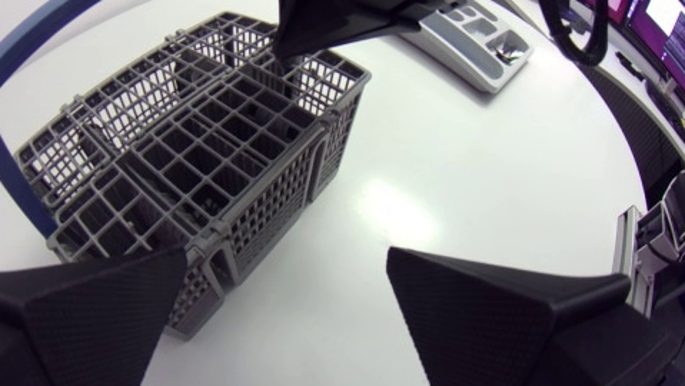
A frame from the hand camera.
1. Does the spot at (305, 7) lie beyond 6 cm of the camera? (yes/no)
yes
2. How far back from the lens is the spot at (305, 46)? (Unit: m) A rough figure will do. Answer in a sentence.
The depth of the spot at (305, 46) is 0.15 m.
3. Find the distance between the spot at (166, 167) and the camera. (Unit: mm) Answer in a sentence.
From the lens, the spot at (166, 167) is about 147 mm away.
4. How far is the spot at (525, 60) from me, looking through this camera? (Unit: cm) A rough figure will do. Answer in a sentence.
The spot at (525, 60) lies at roughly 51 cm from the camera.
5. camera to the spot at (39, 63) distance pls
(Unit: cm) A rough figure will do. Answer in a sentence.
The spot at (39, 63) has a depth from the camera of 33 cm.
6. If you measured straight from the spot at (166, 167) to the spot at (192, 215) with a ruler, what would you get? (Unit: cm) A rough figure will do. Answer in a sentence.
Between the spot at (166, 167) and the spot at (192, 215), the distance is 3 cm.
